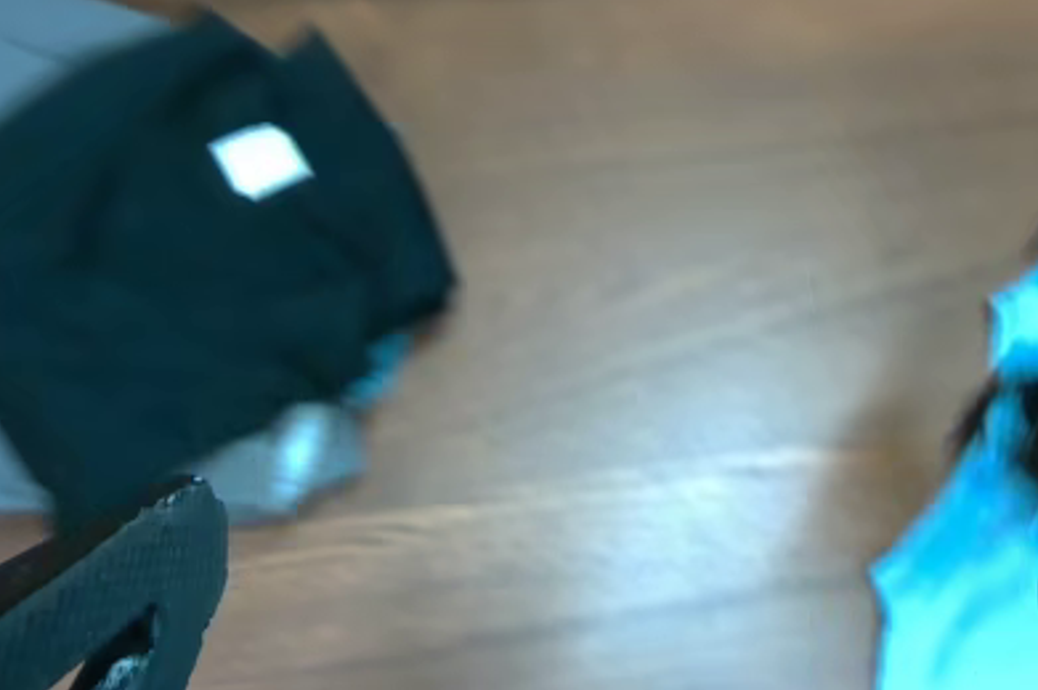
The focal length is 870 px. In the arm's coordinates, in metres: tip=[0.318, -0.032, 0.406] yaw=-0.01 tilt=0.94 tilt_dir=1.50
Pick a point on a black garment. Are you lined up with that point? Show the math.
Black garment: pixel (179, 306)
Going straight down, the gripper lands at: (568, 637)
Gap right in the image ≈ -0.191 m
Gap up in the image ≈ 0.133 m
Image right, in the arm's axes = (cos(yaw), sin(yaw)) = (cos(-0.01), sin(-0.01)) = (1.000, -0.010)
Image up, in the arm's axes = (-sin(yaw), cos(yaw)) = (0.010, 1.000)
Move = gap right × image right + gap up × image up = -0.191 × (1.000, -0.010) + 0.133 × (0.010, 1.000) = (-0.190, 0.135) m
Goal = tip + move = (0.318, -0.032) + (-0.190, 0.135) = (0.128, 0.103) m
Length of the move = √((-0.190)² + 0.135²) = 0.233 m
Lined up (within 0.02 m)? 0.233 ≥ 0.02, so no
